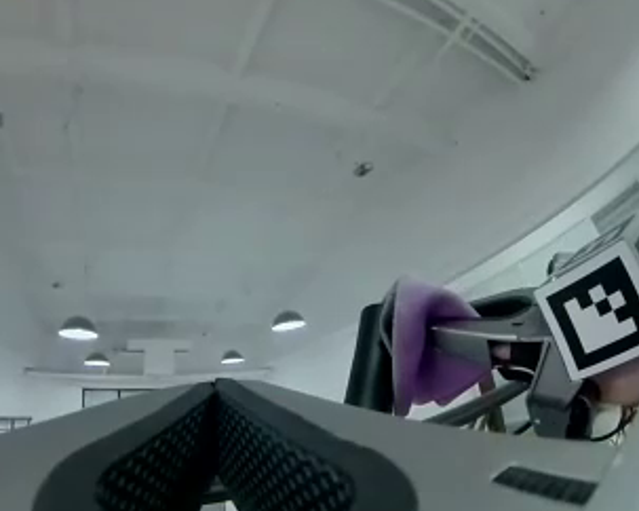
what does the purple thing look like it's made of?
It looks like soft fabric.
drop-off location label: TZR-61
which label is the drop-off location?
TZR-61
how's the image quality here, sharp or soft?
It's a bit soft and grainy, with little fine detail.
Along the viewing direction, how far away is the point at (85, 74) (feet)? Leave out the unit.
5.9
Camera-to-cloth at pixel (422, 332) range (feet)? Leave out the unit.
1.0
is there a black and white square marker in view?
Yes, there's one on the right side.
Let me know the depth of the point at (142, 123). Use feet. Leave out the unit.
7.9
